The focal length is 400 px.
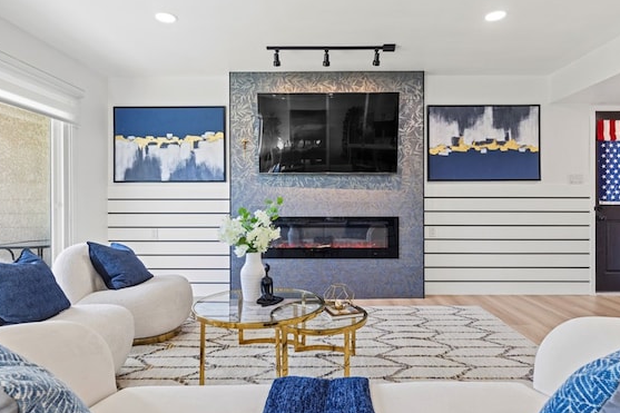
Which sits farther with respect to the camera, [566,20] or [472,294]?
[472,294]

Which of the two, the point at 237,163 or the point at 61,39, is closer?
the point at 61,39

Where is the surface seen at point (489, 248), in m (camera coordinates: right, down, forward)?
(2.06, 0.48, 4.52)

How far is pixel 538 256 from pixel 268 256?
307 cm

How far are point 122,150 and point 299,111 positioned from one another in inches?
82.3

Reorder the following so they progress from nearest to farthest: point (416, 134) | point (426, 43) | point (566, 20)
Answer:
point (566, 20) → point (426, 43) → point (416, 134)

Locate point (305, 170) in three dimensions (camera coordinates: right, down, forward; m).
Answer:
(-0.05, -0.39, 4.39)

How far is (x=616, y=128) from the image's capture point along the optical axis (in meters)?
4.53

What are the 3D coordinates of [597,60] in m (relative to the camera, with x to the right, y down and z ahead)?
(2.66, -1.35, 3.58)

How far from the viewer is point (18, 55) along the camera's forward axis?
3.24 metres

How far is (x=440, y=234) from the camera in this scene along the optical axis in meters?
4.53

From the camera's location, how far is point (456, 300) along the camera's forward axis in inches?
170

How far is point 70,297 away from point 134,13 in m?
2.08

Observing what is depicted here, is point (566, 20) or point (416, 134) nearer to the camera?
point (566, 20)

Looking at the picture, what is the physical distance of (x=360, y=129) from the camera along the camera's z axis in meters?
4.34

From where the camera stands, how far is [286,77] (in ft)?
14.3

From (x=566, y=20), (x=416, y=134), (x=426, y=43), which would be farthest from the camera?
(x=416, y=134)

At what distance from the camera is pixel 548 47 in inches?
139

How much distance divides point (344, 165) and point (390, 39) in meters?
1.42

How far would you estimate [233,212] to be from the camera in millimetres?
4495

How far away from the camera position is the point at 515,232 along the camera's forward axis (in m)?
4.50

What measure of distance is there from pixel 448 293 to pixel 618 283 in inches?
79.4

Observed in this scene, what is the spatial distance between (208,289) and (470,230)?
3.07 meters
